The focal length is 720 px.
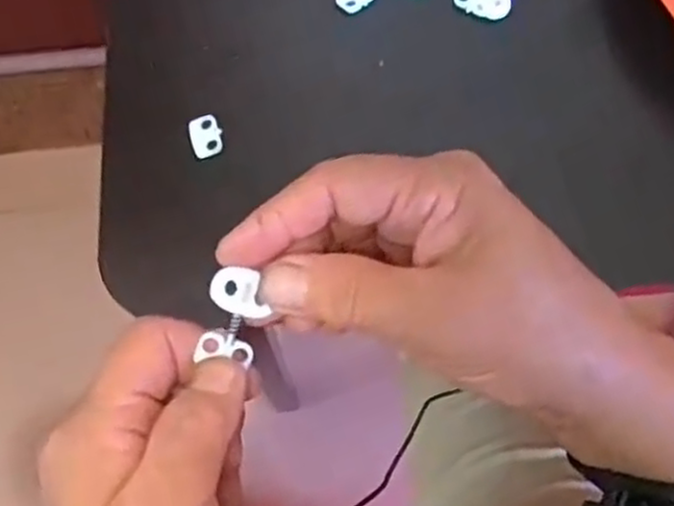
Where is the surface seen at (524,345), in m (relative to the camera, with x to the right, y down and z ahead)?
(0.055, 0.027, 0.211)

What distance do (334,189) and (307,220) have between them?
0.043 ft

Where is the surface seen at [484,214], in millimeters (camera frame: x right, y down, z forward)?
(44, -12, 214)

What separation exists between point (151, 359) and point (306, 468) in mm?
803

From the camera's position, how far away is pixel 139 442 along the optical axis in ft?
0.69

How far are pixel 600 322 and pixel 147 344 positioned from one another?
0.14 metres

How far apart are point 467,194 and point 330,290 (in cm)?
5.1

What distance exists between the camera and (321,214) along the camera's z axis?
226mm

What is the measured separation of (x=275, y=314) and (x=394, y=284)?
0.04 m

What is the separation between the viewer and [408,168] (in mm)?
222

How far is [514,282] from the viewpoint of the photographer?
21.2 centimetres

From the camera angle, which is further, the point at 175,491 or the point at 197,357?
the point at 197,357

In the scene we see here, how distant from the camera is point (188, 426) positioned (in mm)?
209

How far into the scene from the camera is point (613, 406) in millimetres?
224

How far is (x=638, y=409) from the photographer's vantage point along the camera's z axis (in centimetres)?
22.9

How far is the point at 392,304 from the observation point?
217 mm

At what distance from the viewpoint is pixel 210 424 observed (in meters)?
0.21

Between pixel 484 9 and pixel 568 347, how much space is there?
18.2cm

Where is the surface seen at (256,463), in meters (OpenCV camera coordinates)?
(-0.109, 0.284, 0.979)

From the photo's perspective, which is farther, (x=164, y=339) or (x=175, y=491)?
(x=164, y=339)
